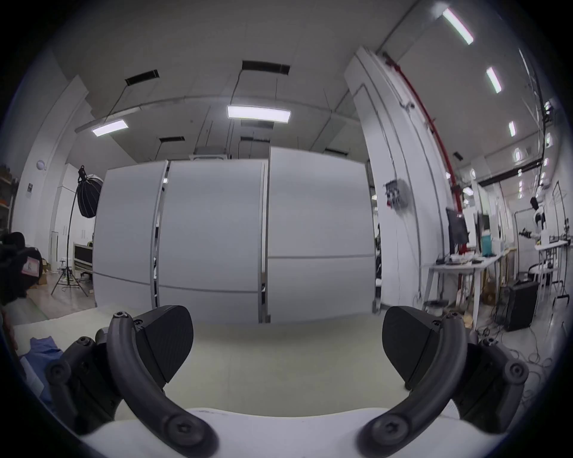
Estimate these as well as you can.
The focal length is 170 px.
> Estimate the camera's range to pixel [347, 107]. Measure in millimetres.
Around 3957 mm.
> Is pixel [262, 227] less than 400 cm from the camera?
Yes.
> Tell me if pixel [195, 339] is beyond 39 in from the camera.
No.
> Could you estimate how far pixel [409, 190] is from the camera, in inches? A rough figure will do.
About 73 in.
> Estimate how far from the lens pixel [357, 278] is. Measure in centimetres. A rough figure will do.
162 cm from the camera.
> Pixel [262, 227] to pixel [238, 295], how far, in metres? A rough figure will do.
Around 0.64 m, point to point.
